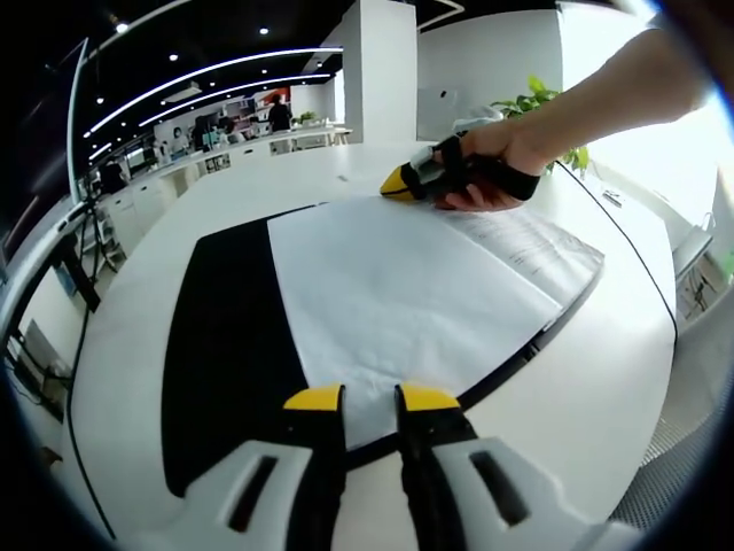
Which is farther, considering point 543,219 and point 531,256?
point 543,219

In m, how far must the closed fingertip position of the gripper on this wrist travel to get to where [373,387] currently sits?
0.008

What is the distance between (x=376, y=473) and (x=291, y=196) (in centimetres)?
40.1

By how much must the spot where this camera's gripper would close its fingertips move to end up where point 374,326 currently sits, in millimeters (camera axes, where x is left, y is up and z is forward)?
(1, 25, 41)

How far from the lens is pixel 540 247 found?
8.64 inches

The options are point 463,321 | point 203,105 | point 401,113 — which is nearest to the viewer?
point 463,321

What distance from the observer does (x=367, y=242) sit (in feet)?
0.79

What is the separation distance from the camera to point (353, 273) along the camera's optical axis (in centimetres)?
20.1

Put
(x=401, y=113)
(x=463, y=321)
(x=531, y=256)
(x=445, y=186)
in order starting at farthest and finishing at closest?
(x=401, y=113) > (x=445, y=186) > (x=531, y=256) > (x=463, y=321)

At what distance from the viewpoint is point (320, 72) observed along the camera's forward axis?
4818 mm

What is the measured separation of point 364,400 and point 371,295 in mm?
81

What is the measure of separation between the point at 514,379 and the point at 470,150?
0.774ft

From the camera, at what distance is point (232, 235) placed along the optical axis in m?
0.28

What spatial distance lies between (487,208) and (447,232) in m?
0.07

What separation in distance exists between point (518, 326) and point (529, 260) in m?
0.09

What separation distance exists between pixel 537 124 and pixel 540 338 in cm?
19.8

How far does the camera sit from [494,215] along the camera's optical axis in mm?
285

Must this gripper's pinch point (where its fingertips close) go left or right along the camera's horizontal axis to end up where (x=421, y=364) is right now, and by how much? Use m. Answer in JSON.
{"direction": "right", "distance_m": 0.026}

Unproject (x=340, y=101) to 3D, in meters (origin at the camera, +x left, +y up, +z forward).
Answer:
(0.802, 4.583, 5.151)

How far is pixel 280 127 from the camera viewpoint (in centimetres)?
358.2

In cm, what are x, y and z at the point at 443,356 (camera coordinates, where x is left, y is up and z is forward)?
(-4.4, -4.8, 13.5)

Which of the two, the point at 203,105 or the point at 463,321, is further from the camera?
the point at 203,105

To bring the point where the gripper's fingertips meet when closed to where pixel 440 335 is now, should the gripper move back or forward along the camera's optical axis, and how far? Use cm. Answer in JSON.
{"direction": "forward", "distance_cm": 3.1}

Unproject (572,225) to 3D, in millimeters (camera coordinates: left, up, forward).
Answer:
(-350, 87, 303)

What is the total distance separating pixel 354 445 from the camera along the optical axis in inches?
3.83

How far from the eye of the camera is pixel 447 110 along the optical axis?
262.9 centimetres

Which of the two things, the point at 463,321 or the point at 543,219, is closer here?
the point at 463,321
